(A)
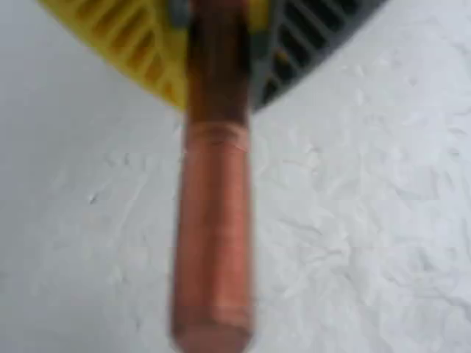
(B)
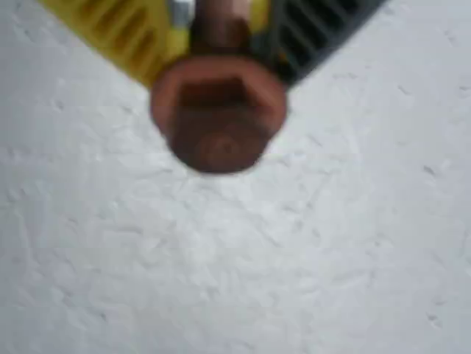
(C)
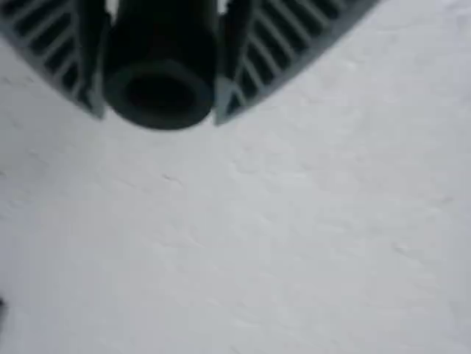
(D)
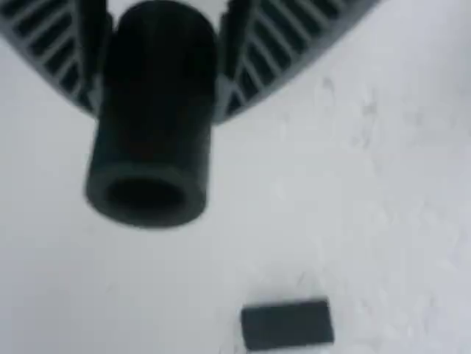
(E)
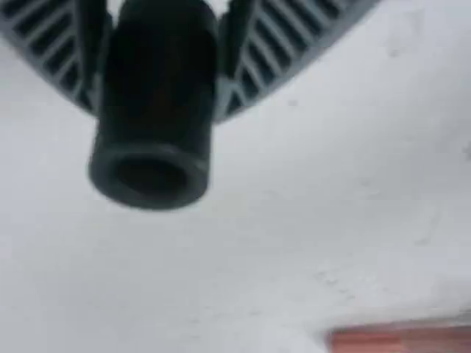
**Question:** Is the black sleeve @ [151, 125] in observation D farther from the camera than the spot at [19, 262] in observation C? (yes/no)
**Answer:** No

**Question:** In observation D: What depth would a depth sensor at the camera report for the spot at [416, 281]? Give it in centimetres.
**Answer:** 27.0 centimetres

